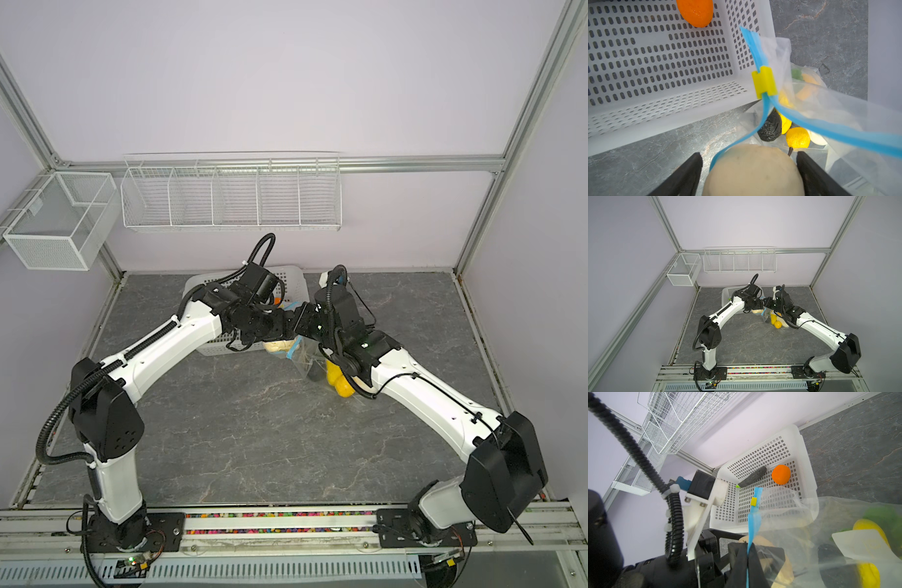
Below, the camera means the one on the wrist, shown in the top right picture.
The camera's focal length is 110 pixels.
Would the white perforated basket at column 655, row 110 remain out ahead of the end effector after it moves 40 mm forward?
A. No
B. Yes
B. Yes
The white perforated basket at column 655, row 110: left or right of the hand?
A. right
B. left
B. left
